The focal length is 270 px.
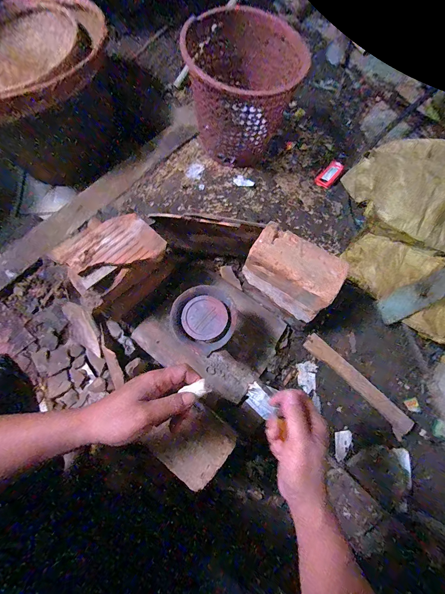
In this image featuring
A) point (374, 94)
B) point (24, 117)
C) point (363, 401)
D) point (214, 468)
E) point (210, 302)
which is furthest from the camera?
point (374, 94)

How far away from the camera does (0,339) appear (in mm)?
713

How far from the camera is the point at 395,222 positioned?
70.1cm

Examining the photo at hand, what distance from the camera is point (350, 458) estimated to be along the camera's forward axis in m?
0.626

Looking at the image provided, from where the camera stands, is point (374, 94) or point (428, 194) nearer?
point (428, 194)

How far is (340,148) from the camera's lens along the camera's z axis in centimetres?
89.3

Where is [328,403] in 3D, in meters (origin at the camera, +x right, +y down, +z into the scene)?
(0.264, 0.264, 0.669)

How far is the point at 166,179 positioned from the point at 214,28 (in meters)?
0.372

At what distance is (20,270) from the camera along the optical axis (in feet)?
2.442

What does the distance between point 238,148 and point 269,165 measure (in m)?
0.130

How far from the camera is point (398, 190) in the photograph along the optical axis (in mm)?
695

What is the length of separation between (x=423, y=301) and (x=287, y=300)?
375 mm

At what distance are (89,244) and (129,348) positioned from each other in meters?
0.262

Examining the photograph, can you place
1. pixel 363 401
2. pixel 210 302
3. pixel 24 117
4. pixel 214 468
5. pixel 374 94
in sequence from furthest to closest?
1. pixel 374 94
2. pixel 24 117
3. pixel 363 401
4. pixel 210 302
5. pixel 214 468

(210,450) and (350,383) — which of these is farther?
(350,383)

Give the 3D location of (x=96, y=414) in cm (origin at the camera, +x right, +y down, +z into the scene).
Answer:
(-13.4, 12.6, 29.5)

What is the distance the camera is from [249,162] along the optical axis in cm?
83.1

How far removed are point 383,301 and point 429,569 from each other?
0.541 metres

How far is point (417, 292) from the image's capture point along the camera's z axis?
69.6cm

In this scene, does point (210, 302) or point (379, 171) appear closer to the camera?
point (210, 302)

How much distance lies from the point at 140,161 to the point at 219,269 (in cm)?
43.3

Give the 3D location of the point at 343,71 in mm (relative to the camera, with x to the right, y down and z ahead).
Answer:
(436, -809, 997)

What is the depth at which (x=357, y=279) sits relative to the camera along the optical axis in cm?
70.3
